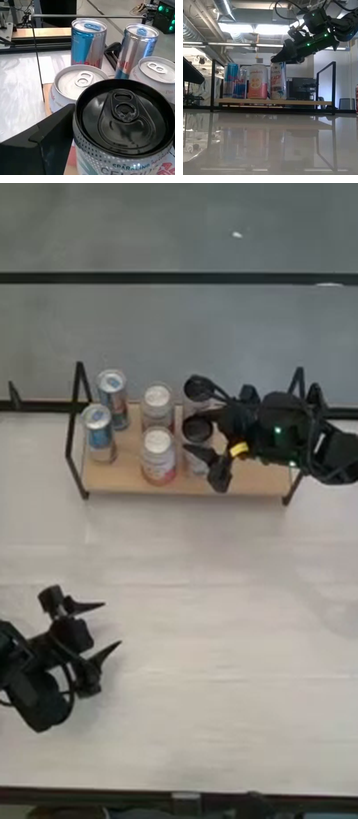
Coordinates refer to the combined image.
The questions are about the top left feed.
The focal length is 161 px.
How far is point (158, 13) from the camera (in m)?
3.198
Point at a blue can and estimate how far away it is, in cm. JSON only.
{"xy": [88, 42], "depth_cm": 22.5}
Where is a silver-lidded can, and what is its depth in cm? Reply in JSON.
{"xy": [75, 82], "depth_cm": 15.4}
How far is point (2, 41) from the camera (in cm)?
45.5
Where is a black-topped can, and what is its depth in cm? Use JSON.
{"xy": [124, 114], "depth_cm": 9.0}
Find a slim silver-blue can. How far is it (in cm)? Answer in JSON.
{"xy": [138, 46], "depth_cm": 23.7}
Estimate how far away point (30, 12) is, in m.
2.316
